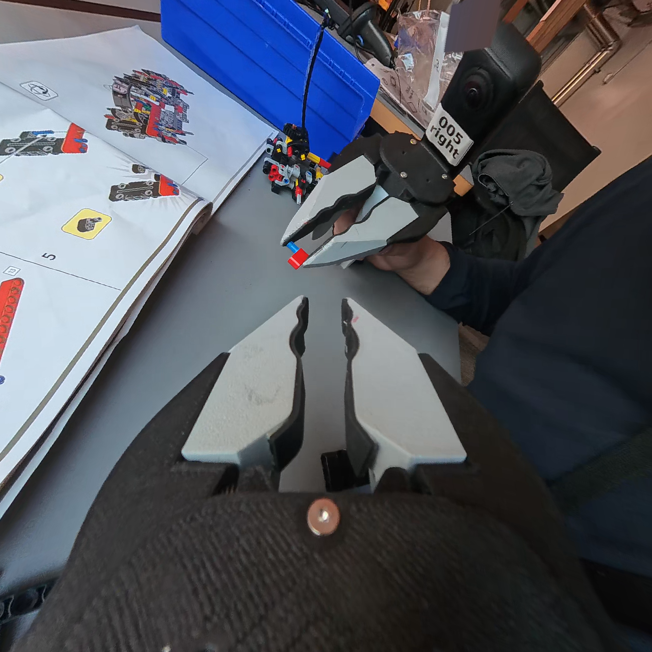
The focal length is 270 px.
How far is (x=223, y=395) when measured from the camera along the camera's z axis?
7.9 cm

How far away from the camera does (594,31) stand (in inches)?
167.16

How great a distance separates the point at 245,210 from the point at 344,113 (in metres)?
0.22

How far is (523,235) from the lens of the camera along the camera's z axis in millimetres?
1085

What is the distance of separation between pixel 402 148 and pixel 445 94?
0.137ft

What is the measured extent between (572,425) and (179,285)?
1.004ft

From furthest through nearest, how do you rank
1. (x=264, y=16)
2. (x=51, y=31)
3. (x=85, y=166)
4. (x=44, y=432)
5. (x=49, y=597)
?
1. (x=264, y=16)
2. (x=51, y=31)
3. (x=85, y=166)
4. (x=44, y=432)
5. (x=49, y=597)

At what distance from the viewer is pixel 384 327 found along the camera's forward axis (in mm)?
108

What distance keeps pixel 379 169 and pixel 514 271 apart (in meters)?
0.25

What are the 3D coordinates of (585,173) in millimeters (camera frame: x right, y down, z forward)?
(3862, -2271, 4070)

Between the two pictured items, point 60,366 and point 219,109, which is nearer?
point 60,366

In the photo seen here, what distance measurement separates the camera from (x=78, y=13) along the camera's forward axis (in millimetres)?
300

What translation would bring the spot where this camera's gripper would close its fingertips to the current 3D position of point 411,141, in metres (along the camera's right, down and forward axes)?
(0.073, -0.141, 0.078)

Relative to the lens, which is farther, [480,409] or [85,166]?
[85,166]

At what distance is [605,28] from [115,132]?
724.3 cm

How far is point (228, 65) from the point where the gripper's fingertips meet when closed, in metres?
0.42

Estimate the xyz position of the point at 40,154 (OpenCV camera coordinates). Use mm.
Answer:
(-173, -105, 166)

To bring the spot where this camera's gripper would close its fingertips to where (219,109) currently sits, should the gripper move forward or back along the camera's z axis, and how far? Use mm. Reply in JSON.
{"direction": "forward", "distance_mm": 191}

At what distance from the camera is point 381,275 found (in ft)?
1.14

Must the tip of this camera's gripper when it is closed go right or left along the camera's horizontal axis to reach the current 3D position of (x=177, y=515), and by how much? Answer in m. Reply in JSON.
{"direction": "left", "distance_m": 0.027}

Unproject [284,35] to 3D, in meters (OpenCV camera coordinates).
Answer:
(-0.050, -0.348, 0.328)

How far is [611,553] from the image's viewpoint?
0.549 ft

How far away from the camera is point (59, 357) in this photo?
124mm

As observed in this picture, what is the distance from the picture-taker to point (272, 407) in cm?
7.5

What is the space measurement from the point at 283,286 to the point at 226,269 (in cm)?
5.1

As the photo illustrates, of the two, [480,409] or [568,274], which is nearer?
[480,409]

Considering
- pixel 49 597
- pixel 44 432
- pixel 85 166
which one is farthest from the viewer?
pixel 85 166
